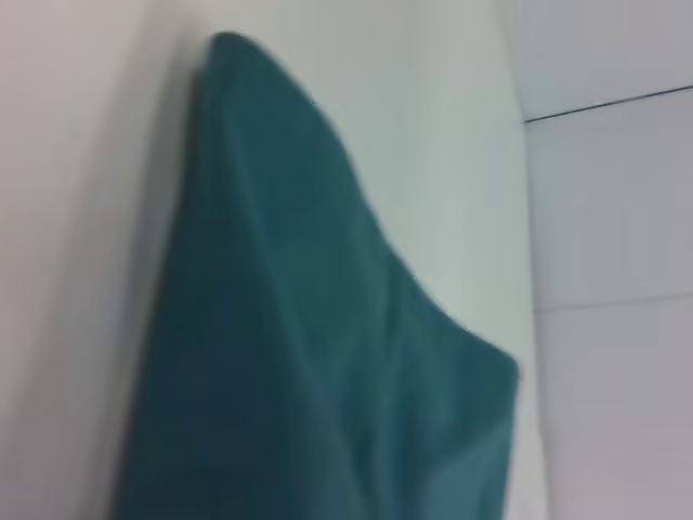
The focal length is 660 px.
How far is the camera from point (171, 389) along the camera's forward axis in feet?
0.622

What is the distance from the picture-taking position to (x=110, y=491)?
0.575 feet

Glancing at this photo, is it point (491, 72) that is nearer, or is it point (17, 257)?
point (17, 257)

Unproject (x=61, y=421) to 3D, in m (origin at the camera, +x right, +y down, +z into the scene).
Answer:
(-0.068, 0.038, 0.163)

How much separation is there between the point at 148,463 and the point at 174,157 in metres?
0.097

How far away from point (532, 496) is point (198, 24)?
2.228ft

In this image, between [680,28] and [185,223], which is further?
[680,28]

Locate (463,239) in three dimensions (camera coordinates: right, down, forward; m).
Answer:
(0.114, -0.023, 0.603)

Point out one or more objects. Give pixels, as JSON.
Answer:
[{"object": "shirt", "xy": [313, 359]}]

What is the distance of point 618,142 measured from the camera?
109.4 cm

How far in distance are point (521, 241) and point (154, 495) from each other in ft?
2.848

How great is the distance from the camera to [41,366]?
0.160 meters

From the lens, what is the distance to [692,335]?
2.928 feet

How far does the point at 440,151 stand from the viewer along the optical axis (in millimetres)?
564

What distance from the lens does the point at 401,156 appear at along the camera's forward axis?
453mm

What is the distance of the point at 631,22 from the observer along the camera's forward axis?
100.5 centimetres

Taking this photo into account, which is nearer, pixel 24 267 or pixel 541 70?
pixel 24 267

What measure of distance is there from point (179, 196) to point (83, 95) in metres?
0.044
